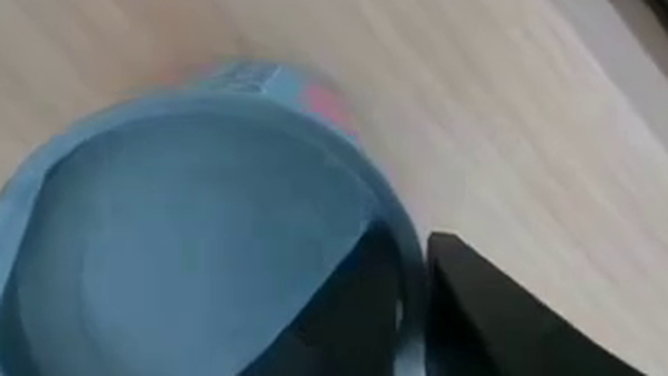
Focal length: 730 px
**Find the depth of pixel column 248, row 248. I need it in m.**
About 0.118 m from the camera.

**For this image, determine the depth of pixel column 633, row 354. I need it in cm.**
18.7 cm or so.

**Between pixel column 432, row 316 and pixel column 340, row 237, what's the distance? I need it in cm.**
Around 3.0 cm, point to point.

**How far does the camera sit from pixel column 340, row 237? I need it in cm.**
Estimated at 11.7 cm.

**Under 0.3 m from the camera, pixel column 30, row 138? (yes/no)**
yes

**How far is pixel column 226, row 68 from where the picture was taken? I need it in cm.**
15.3 cm, roughly.

